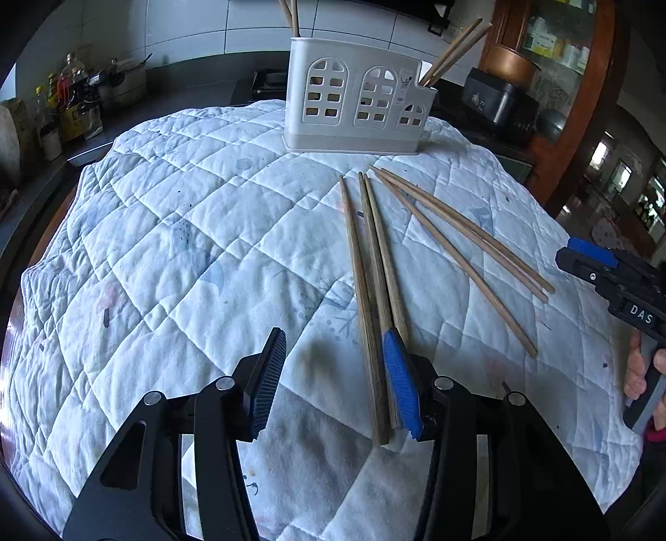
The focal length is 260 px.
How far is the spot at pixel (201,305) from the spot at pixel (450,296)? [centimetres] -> 17 centimetres.
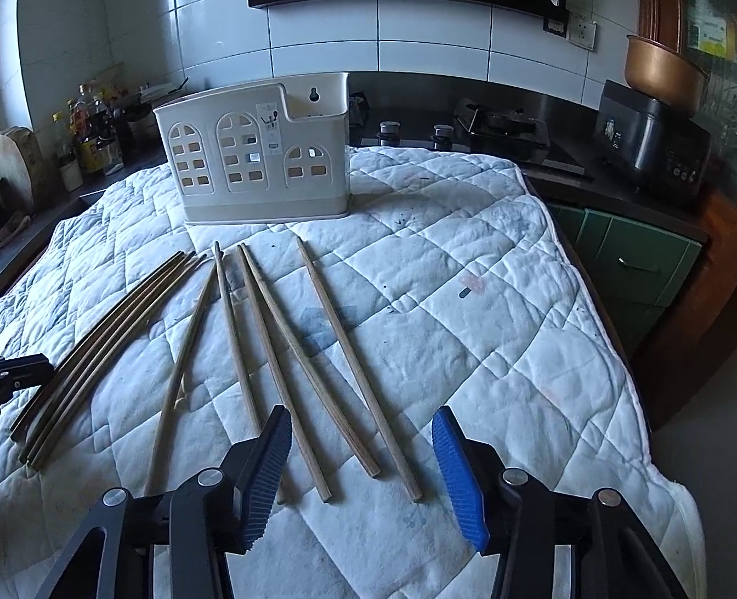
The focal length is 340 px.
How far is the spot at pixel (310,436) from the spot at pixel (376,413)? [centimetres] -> 4 centimetres.
